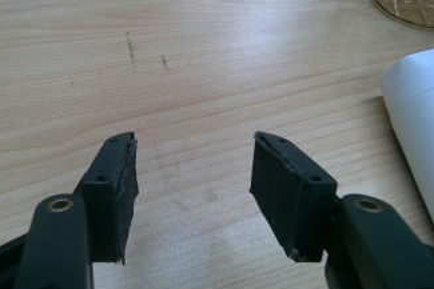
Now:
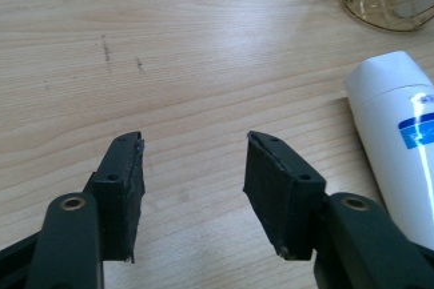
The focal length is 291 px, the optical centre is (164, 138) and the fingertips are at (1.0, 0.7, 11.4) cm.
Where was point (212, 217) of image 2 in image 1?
[242, 218]
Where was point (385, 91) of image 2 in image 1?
[428, 89]
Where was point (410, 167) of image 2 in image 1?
out of view
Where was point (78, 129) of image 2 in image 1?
[103, 126]
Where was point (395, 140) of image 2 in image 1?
out of view
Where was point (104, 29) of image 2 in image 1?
[128, 26]
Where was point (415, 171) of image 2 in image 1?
out of view
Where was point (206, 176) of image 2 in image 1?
[234, 175]
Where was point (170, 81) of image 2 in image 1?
[195, 79]
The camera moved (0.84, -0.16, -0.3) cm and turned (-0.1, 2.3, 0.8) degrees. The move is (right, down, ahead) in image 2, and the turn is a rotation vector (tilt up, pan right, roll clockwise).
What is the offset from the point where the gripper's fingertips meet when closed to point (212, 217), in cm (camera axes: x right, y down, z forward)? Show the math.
Same point in image 1: (242, 218)
Lens distortion: small
Without the rotation = (242, 218) rotated by (0.1, -2.3, -0.8) degrees = (231, 216)
Parallax in x = 231 - 212 = 19 px
Pixels from centre = 231 - 164 = 67 px
Depth = (focal length × move right - pixels from centre × move ahead) / parallax = (291 × 0.84 - 67 × (-0.3)) / 19 = (244.44 - (-20.1)) / 19 = 264.54 / 19 = 13.9 cm
Right of the camera = (x - centre x) × depth / focal length = (212 - 164) × 13.9 / 291 = 2.3 cm
Down from the camera = (y - centre y) × depth / focal length = (217 - 138) × 13.9 / 291 = 3.8 cm
Offset = (right, down, depth) - fingertips = (2.3, 3.8, 13.9) - (1.0, 0.7, 11.4) = (1.3, 3.1, 2.5) cm
Between the fingers? no
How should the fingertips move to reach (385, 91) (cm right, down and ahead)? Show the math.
Same point in image 1: (428, 89)
Lens distortion: small
Without the rotation = (428, 89) rotated by (0.1, -2.3, -0.8) degrees = (407, 87)
Parallax in x = 407 - 385 = 22 px
Pixels from centre = 407 - 164 = 243 px
Depth = (focal length × move right - pixels from centre × move ahead) / parallax = (291 × 0.84 - 243 × (-0.3)) / 22 = (244.44 - (-72.9)) / 22 = 317.34 / 22 = 14.4 cm
Right of the camera ≈ 11.1 cm
Down from the camera ≈ -2.4 cm
Offset = (right, down, depth) - fingertips = (11.1, -2.4, 14.4) - (1.0, 0.7, 11.4) = (10.1, -3.1, 3.0) cm
Between the fingers? no
